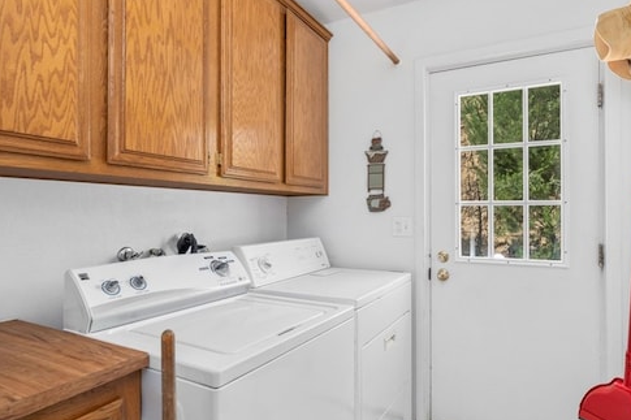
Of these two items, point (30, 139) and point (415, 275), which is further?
point (415, 275)

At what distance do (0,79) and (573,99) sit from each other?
230cm

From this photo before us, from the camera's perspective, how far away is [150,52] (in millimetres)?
1451

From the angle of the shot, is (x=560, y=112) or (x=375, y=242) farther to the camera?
(x=375, y=242)

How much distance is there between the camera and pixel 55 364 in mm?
1032

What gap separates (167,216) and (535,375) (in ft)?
6.65

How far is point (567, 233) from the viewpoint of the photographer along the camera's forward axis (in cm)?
199

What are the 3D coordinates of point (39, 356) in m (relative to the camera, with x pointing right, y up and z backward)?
(-0.72, -0.38, -1.08)

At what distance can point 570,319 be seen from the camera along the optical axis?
1.98 meters

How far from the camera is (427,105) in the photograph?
7.70 ft

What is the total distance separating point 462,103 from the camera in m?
2.26

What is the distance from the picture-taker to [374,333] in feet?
5.93

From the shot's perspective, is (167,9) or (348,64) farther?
(348,64)

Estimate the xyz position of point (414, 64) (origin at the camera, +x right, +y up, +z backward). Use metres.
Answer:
(0.58, 0.85, -2.35)

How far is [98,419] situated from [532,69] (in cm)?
234

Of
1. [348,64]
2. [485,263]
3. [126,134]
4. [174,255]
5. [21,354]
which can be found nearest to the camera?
[21,354]

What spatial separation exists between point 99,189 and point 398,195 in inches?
60.9

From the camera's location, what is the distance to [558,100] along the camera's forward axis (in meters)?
2.01

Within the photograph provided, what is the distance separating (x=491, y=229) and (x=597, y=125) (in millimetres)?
714

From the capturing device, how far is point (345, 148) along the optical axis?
2.58 m

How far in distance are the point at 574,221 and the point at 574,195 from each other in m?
0.13

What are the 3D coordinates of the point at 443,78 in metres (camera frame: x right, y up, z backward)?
(0.74, 0.76, -2.31)

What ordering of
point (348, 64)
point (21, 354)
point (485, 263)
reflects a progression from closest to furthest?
point (21, 354) → point (485, 263) → point (348, 64)
